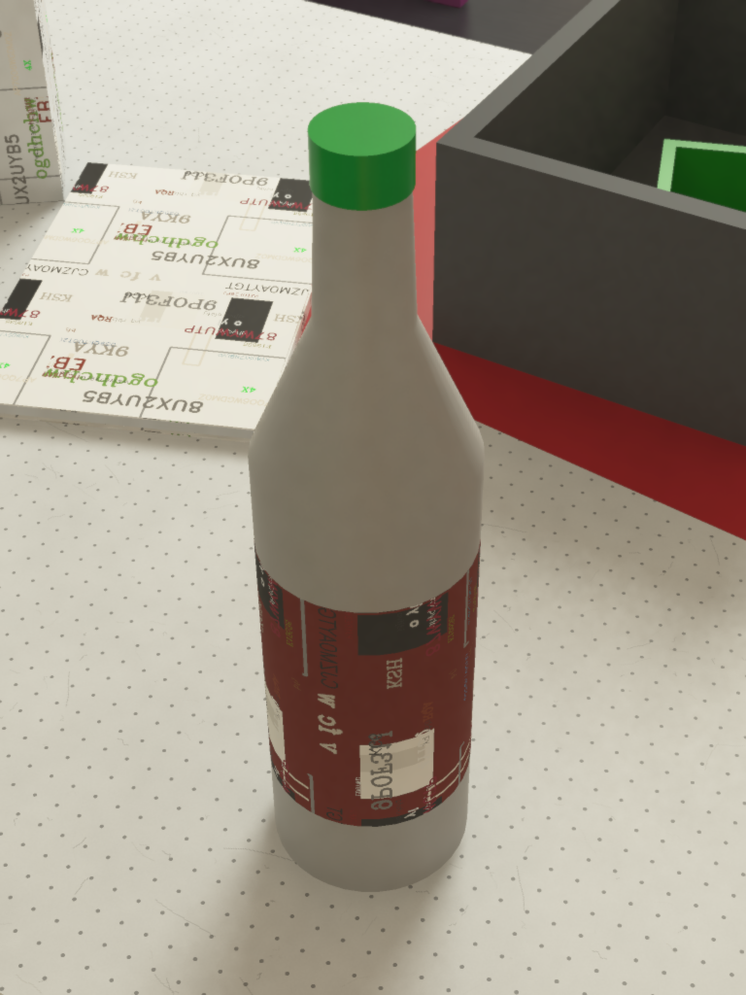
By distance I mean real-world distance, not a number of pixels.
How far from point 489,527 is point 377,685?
240 millimetres

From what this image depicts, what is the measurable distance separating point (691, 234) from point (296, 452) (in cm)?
33.0

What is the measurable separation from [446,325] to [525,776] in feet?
0.962

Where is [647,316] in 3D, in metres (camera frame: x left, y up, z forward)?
(-0.133, 0.088, 0.807)

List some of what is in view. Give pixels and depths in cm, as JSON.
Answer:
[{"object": "book", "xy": [160, 303], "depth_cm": 90.3}]

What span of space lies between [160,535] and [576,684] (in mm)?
209

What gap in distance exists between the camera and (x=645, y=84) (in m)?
1.014

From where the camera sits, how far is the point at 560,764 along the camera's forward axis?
67.3cm

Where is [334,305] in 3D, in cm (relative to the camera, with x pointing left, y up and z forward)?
(1.1, 5.6, 48.0)

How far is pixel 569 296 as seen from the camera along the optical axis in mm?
825

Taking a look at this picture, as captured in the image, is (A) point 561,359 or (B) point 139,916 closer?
(B) point 139,916

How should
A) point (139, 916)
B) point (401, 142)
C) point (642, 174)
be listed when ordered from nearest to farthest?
point (401, 142) < point (139, 916) < point (642, 174)

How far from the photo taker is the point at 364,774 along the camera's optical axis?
1.908ft

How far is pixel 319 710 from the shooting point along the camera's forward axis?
22.24 inches

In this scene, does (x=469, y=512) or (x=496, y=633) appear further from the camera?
(x=496, y=633)

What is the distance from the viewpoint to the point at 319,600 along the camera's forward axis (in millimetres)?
529

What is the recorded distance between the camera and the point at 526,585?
2.463ft

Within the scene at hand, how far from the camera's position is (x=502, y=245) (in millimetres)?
827
